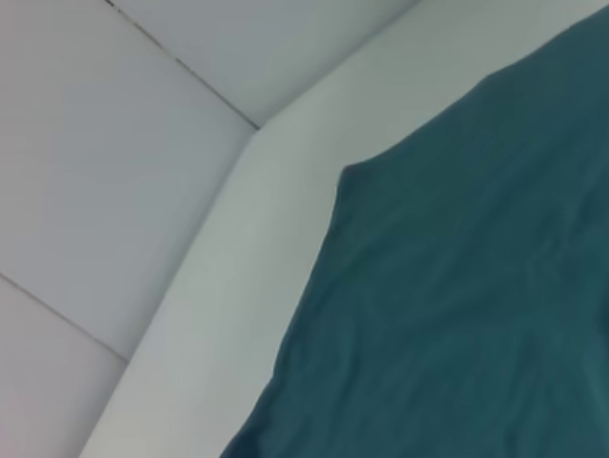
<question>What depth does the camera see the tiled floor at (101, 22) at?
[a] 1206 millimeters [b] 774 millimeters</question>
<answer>a</answer>
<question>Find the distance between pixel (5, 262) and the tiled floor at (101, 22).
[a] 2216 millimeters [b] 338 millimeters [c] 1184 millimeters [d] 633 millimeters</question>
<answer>b</answer>
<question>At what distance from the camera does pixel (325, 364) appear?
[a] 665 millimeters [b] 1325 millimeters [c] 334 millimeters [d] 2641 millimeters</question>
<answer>a</answer>
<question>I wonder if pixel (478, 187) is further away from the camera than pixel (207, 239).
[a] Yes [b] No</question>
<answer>b</answer>
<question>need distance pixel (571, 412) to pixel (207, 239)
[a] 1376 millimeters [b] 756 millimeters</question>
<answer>b</answer>
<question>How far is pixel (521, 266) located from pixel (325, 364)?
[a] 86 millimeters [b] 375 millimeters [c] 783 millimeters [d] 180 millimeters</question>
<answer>d</answer>
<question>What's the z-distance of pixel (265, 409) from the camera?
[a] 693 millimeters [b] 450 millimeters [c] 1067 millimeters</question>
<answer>a</answer>
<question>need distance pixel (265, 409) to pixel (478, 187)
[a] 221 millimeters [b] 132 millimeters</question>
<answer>a</answer>
